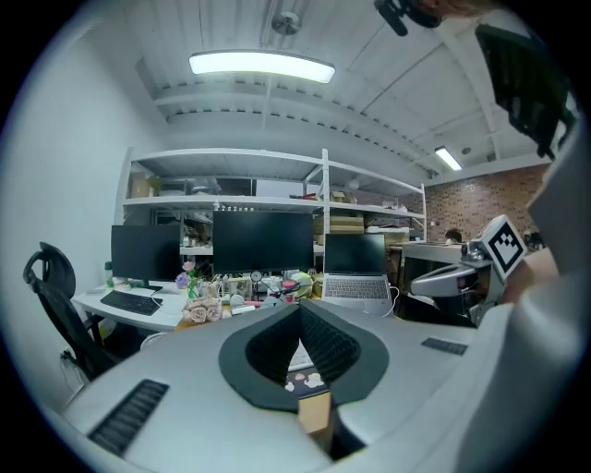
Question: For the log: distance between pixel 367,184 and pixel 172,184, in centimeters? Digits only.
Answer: 251.3

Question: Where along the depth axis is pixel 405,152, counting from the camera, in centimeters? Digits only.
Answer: 218.4

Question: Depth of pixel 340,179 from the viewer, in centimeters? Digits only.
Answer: 161.2

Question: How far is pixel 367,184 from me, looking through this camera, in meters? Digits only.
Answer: 1.699

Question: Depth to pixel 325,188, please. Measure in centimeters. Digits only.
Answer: 121.9

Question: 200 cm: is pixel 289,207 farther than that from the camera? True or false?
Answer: false

